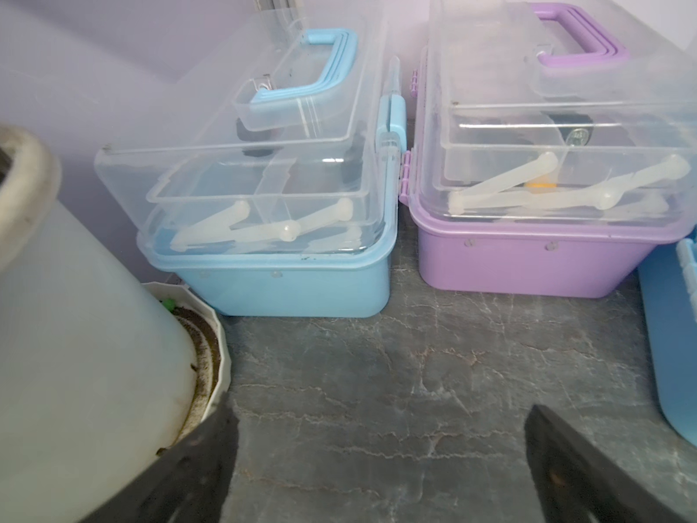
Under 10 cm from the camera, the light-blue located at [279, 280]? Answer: Nope
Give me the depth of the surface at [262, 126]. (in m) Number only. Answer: 0.181
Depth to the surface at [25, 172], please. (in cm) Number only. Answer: 11.9
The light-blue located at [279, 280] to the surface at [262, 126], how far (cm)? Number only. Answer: 8.8
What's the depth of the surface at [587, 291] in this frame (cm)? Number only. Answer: 19.1
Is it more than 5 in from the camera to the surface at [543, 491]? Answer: Nope
